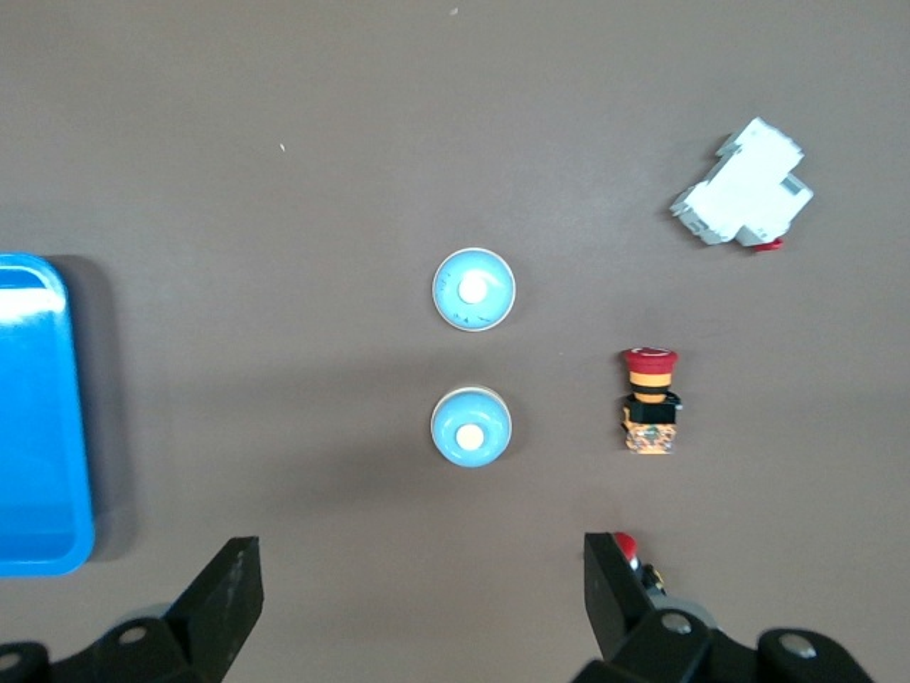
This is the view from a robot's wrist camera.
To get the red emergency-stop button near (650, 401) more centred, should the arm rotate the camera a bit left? No
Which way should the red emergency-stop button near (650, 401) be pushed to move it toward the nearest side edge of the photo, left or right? Right
